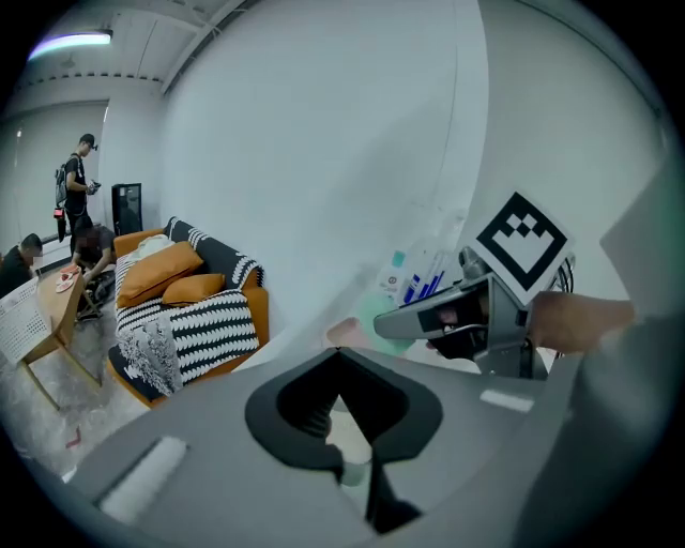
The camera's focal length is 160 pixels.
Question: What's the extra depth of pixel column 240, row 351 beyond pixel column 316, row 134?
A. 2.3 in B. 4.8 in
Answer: B

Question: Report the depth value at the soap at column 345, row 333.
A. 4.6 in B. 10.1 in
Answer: B

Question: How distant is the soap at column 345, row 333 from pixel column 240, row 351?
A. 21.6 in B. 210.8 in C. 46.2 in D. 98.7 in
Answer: A

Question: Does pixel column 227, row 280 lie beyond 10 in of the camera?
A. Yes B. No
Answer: A

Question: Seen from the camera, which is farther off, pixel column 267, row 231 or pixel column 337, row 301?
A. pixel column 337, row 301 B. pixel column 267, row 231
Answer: B

